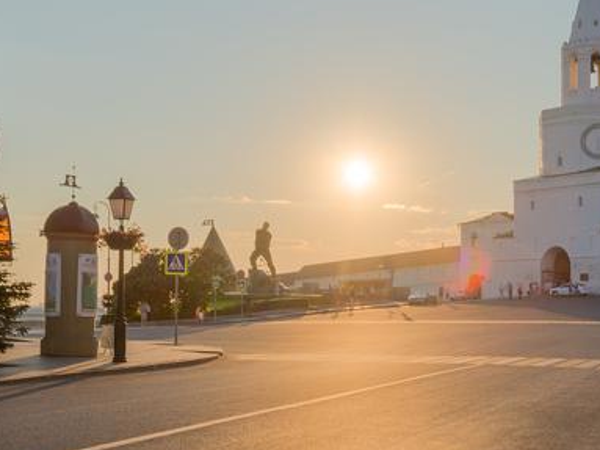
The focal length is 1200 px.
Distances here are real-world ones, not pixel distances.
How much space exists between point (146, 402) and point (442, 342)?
19584 mm

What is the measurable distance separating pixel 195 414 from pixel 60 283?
12.6m

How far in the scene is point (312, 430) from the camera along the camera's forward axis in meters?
12.9

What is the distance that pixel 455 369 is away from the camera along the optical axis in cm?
2330

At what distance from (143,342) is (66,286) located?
8868 mm

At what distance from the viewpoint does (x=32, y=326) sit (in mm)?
59499

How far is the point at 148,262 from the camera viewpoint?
220ft

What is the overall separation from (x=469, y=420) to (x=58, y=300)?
1424cm

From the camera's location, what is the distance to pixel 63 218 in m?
26.5

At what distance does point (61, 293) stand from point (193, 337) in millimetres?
13752

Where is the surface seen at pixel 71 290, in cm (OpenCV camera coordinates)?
(-487, 139, 2642)

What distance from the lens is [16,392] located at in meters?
18.1

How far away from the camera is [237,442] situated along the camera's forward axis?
11817 mm

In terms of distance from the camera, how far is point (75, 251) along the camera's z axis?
2630 cm

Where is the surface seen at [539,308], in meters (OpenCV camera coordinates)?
(14.25, 4.93, 70.91)

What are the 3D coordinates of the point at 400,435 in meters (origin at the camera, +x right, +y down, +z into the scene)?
(1.05, 2.18, 12.63)

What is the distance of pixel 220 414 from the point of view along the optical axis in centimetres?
1452
